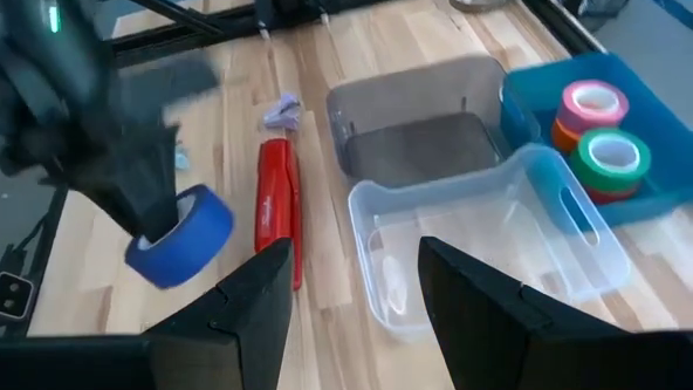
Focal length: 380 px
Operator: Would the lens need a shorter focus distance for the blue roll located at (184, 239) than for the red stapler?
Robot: Yes
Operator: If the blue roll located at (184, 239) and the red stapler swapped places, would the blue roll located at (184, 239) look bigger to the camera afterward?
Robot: No
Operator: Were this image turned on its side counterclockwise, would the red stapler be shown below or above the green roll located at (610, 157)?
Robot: Below
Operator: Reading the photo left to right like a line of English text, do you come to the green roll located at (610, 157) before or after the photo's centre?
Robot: After
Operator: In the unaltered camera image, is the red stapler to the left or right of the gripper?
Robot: Left
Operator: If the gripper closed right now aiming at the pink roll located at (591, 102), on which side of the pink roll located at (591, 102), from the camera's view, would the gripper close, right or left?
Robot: Left
